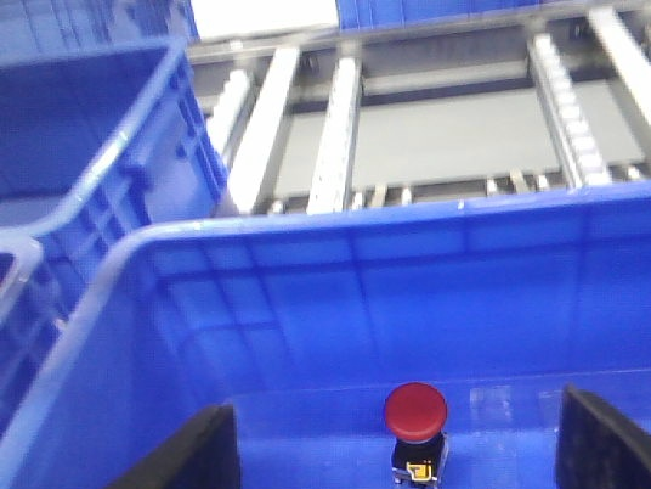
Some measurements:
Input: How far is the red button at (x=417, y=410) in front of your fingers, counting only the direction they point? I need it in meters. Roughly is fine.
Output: Roughly 0.21 m.
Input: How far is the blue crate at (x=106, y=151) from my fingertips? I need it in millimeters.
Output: Roughly 428 mm.
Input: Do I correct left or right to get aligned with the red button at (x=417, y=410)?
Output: Right.
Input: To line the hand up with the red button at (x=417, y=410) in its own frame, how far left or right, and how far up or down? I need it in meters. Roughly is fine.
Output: 0.01 m to the right and 0.13 m down.
